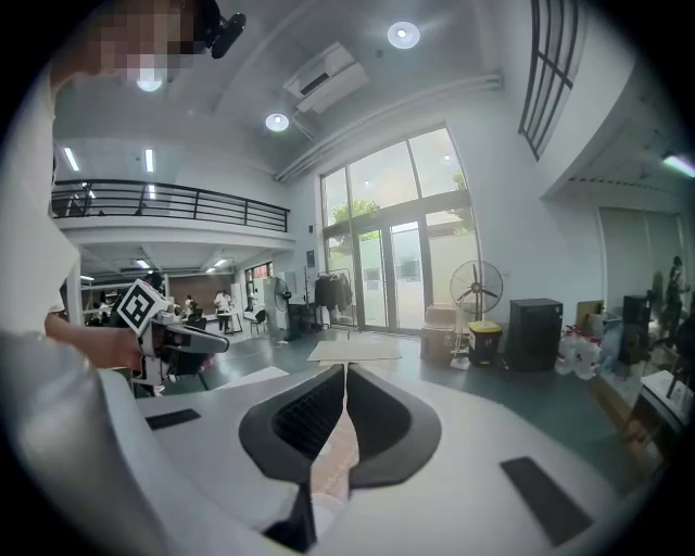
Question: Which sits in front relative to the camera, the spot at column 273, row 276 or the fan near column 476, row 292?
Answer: The fan near column 476, row 292 is the nearer one.

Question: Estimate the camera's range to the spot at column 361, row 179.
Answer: Approximately 3.58 m.

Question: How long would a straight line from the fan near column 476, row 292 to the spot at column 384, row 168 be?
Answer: Roughly 3.17 m.

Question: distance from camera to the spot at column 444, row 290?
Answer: Estimated at 2.77 m.

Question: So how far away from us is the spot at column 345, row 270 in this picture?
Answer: About 3.80 m from the camera.

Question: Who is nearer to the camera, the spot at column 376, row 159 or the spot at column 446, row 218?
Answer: The spot at column 446, row 218 sits closer.

